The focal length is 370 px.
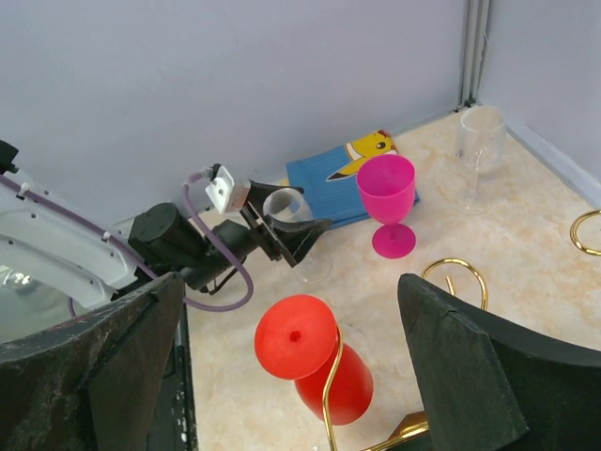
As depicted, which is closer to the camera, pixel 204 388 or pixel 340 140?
pixel 204 388

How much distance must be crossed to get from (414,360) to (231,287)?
572 millimetres

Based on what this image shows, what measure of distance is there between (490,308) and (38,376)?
1.887 feet

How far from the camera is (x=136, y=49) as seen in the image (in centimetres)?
60.3

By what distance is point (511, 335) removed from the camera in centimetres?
8.4

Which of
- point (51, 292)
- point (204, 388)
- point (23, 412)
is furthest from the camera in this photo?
point (51, 292)

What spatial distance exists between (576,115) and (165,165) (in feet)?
2.494

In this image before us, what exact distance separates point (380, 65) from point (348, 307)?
1.598 ft

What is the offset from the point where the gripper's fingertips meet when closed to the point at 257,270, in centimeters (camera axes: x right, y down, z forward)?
(-7.5, 5.6, 53.2)

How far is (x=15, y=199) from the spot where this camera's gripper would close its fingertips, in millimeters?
381

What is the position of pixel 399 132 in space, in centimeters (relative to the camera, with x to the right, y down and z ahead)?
(22.5, -21.9, 83.4)

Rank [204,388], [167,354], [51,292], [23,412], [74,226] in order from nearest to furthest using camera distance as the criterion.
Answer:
1. [23,412]
2. [167,354]
3. [74,226]
4. [204,388]
5. [51,292]

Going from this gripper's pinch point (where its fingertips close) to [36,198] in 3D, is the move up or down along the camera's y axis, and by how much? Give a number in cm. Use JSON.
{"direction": "up", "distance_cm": 5.3}

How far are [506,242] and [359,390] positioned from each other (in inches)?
14.52

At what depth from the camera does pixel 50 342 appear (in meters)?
0.078

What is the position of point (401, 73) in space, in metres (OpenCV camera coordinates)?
(0.211, -0.324, 0.765)

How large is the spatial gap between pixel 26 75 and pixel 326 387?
0.666m

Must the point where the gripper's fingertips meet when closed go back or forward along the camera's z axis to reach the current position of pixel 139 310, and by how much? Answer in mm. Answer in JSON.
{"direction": "back", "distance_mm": 43}

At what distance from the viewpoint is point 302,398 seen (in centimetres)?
35.4

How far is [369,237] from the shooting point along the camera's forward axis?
66.2 cm

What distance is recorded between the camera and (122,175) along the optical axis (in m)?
0.769

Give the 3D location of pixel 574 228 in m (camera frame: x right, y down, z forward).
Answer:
(0.429, 0.000, 0.569)

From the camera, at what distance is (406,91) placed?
2.626 feet

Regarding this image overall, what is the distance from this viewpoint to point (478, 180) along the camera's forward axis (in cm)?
67.3

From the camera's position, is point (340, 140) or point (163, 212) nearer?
point (163, 212)

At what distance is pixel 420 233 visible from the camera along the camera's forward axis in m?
0.638

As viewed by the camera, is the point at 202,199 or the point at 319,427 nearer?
the point at 319,427
